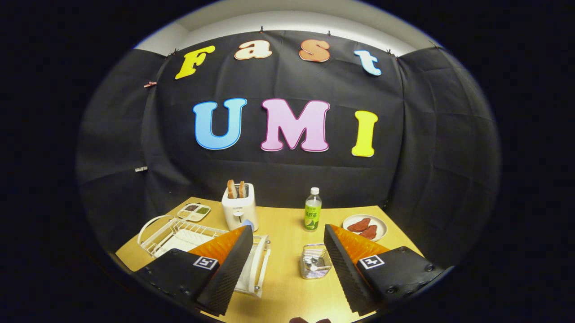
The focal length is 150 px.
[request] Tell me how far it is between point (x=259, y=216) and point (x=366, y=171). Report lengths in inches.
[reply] It's about 26.0 inches.
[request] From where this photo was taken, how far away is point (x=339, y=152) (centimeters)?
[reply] Looks like 75.4 centimeters.
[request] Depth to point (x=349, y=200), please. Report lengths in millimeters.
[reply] 832 millimeters from the camera.
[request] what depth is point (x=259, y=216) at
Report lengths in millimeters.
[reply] Roughly 636 millimeters from the viewpoint.
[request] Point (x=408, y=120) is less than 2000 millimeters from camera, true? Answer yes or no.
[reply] yes
